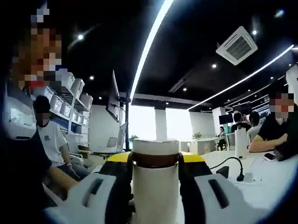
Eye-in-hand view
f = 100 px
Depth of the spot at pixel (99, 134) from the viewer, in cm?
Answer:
374.1 cm
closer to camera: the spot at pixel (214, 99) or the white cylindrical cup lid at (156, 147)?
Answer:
The white cylindrical cup lid at (156, 147)
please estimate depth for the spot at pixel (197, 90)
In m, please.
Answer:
4.005 m
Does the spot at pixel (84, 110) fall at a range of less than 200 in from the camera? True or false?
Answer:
True
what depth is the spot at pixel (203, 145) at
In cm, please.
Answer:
333.1 cm
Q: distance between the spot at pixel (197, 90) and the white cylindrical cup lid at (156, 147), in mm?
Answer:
4449 mm
